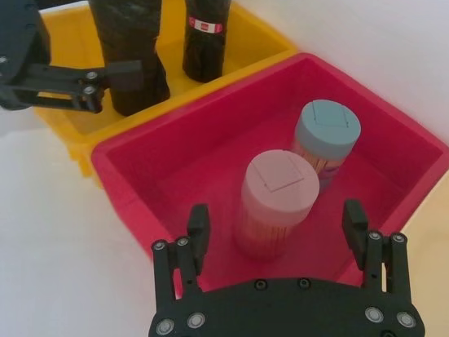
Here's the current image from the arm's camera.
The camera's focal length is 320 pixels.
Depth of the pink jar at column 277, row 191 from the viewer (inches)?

7.8 in, roughly.

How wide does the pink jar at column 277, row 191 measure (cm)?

I'd put it at 4.5 cm.

